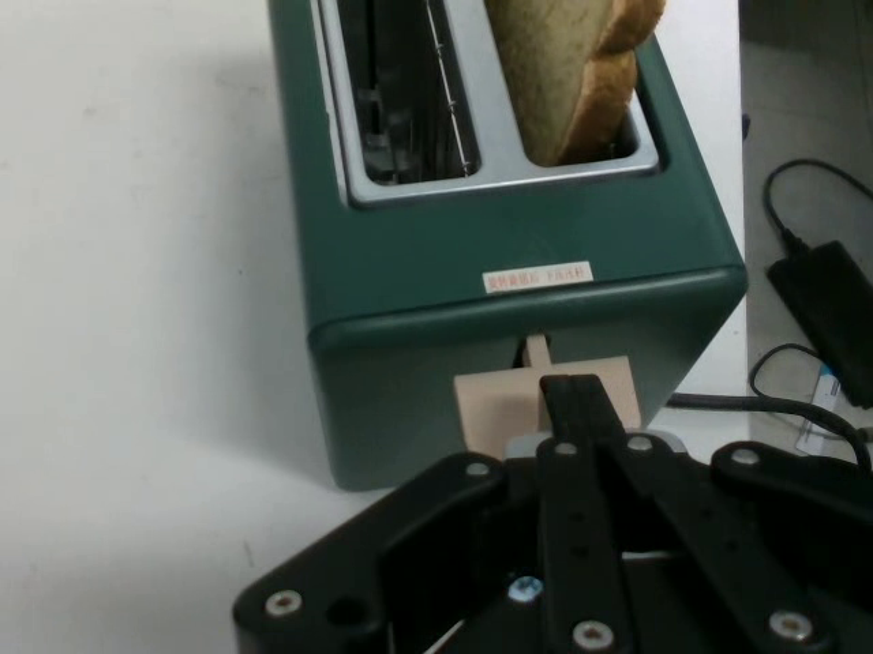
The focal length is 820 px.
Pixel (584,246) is 16.1cm above the tabletop.
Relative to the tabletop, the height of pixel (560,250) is 16.1cm.
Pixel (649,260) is 16.1cm above the tabletop.
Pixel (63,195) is 0.0cm above the tabletop.
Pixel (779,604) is 25.7cm above the tabletop.
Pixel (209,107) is 0.0cm above the tabletop.
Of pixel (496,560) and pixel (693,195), pixel (693,195) is lower.
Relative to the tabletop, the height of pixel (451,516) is 22.5cm.
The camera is 35.7cm above the tabletop.
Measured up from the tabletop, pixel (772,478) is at 22.3cm.
